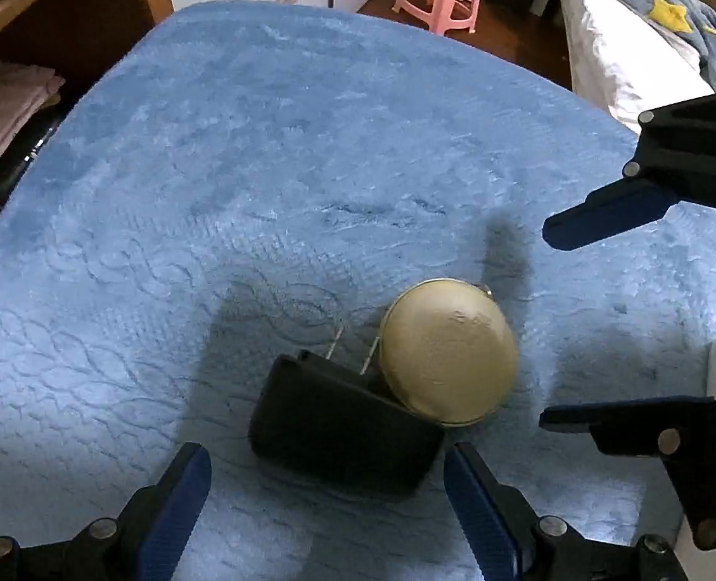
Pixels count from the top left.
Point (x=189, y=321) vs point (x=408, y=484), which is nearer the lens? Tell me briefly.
Point (x=408, y=484) is in front.
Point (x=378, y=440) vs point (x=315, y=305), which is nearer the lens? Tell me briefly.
Point (x=378, y=440) is in front.
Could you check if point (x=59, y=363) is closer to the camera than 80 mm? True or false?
False
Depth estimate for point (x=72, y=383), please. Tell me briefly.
Looks like 125 mm.
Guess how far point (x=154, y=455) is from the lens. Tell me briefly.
It's roughly 121 mm from the lens.
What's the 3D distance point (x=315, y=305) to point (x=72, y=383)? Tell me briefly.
Estimated: 107 mm.
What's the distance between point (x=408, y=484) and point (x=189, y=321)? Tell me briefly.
Roughly 100 mm in a straight line.
